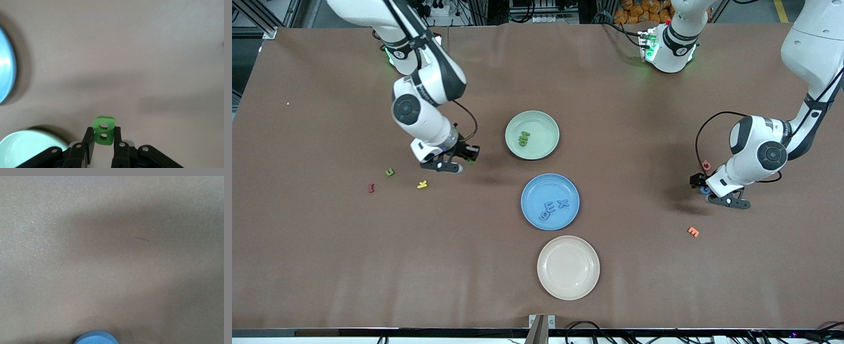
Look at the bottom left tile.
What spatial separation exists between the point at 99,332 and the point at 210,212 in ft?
0.325

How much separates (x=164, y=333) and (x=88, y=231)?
8.0cm

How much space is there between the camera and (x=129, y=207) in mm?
132

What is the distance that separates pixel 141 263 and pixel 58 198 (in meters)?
0.061

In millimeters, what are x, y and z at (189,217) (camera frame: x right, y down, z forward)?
(45, -24, 133)

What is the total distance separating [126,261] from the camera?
13.6cm

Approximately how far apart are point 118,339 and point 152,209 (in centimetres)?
8.4

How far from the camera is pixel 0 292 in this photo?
0.460ft

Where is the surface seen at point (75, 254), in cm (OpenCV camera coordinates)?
(-2.2, -0.3, 13.6)

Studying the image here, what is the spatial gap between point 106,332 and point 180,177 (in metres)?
0.103

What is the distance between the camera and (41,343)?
14.4 cm

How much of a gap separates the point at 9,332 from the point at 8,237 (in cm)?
6.2

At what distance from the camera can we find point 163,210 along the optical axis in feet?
0.434

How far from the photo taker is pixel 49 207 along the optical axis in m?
0.133

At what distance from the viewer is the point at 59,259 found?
0.137m

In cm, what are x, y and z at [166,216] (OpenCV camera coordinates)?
(3.1, -2.5, 13.3)

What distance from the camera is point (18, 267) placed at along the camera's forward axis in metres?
0.138

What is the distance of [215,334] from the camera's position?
0.463 ft
